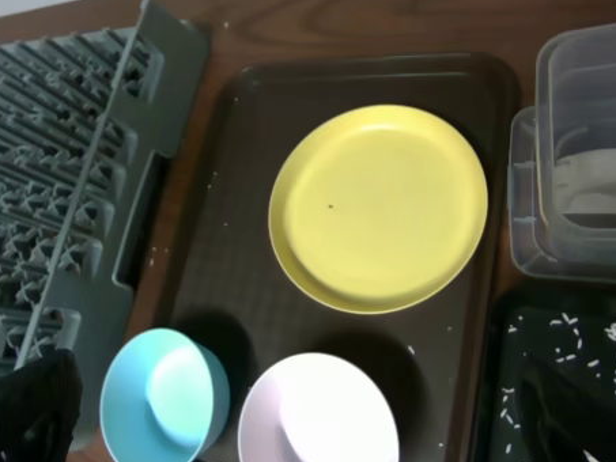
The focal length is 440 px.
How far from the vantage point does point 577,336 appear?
1.012 feet

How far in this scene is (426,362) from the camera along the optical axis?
33.8 centimetres

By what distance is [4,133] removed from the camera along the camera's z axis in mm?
591

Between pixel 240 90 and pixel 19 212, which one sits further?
pixel 19 212

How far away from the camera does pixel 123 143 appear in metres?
0.444

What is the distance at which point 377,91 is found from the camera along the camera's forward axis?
1.397ft

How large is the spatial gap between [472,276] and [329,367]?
129mm

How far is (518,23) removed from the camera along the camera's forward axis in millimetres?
393

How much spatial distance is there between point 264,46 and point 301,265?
0.874 feet

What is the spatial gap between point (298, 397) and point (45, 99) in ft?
1.712

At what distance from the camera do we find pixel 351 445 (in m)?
0.338

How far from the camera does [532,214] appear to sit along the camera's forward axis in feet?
1.111

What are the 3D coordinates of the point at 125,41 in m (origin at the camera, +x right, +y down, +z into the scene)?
(-0.213, -0.222, 0.504)

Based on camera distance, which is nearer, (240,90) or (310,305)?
(310,305)

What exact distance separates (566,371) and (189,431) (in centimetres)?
30.8

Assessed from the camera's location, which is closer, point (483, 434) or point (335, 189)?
point (483, 434)

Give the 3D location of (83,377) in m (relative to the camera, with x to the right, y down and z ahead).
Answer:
(-0.217, 0.141, 0.416)
